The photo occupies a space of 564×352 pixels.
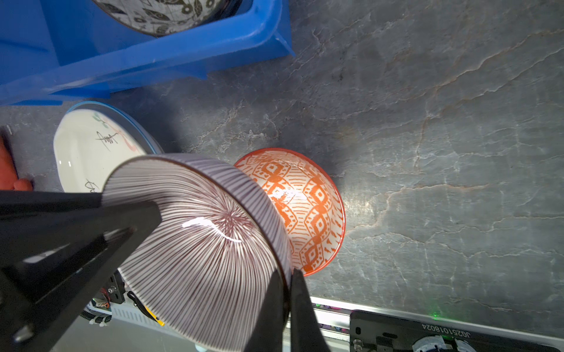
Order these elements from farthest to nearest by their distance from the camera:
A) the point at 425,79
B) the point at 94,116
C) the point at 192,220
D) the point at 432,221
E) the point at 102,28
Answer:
the point at 102,28, the point at 94,116, the point at 432,221, the point at 425,79, the point at 192,220

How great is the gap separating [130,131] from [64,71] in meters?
0.068

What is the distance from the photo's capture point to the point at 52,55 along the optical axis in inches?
10.71

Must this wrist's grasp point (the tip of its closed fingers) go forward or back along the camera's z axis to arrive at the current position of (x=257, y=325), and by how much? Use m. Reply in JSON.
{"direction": "back", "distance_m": 0.029}

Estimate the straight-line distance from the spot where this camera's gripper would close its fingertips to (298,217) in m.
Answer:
0.076

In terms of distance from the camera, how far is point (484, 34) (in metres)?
0.154

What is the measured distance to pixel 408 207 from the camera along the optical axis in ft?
0.653

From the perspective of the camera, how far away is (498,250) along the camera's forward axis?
7.31 inches

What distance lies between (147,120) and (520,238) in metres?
0.423

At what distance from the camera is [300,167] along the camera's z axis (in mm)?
158

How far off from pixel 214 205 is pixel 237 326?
0.073 metres

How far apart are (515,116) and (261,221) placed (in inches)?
8.66

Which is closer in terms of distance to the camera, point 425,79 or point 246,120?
point 425,79

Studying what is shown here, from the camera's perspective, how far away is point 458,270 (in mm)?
200

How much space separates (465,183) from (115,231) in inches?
10.69

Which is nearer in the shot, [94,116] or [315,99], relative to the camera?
[315,99]

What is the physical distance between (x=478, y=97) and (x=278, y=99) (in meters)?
0.173

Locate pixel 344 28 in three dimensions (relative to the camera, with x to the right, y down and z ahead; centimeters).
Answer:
(5.3, -11.9, 17.8)

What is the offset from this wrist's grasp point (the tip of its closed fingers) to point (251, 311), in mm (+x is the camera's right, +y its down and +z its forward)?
(-21, 35, 33)

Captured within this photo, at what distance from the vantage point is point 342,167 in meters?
0.208

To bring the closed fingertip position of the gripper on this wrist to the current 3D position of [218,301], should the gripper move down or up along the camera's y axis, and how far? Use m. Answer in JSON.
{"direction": "down", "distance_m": 0.033}

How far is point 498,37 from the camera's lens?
0.499 feet

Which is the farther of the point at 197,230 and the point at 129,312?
the point at 129,312

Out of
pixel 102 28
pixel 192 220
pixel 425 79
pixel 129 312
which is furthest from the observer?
pixel 129 312

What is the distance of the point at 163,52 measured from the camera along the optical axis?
12.5 cm

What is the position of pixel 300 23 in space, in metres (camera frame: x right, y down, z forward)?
(0.014, -0.129, 0.187)

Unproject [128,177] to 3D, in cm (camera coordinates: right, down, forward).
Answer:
(-8.2, 0.4, 10.4)
